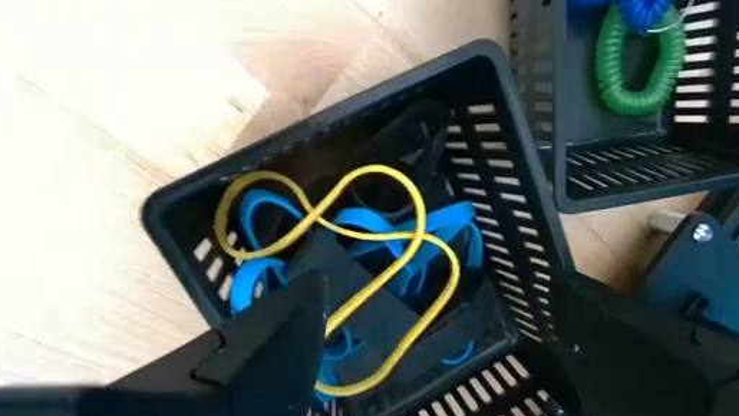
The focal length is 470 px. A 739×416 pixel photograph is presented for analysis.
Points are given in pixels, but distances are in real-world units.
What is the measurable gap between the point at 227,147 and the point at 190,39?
0.128 ft

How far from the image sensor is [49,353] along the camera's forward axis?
6.96 inches

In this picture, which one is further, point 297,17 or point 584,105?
point 584,105

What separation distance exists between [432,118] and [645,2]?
103 mm

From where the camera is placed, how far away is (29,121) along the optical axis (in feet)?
0.527

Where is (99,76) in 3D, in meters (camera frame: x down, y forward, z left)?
(-0.044, 0.163, 0.091)

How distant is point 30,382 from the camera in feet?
0.581

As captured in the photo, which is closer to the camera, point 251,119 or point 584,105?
point 251,119

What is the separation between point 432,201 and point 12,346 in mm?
160

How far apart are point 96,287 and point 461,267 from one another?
0.464 ft

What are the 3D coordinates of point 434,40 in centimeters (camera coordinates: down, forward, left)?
(-6.8, 18.7, -2.6)

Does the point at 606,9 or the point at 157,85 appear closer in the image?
the point at 157,85

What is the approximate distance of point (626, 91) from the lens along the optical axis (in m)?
0.202

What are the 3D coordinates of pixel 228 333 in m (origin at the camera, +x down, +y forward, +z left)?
(0.019, 0.073, 0.021)

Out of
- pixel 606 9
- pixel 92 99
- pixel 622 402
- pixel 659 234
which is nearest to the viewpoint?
pixel 622 402

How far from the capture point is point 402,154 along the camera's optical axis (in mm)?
173

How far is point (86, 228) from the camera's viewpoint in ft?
0.562

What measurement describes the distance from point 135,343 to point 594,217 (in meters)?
0.212

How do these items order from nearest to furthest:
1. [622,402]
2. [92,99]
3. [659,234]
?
[622,402]
[92,99]
[659,234]

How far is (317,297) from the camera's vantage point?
0.310ft

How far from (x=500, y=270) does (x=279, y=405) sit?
0.145m

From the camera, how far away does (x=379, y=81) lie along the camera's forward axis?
0.608 ft

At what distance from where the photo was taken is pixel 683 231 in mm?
209
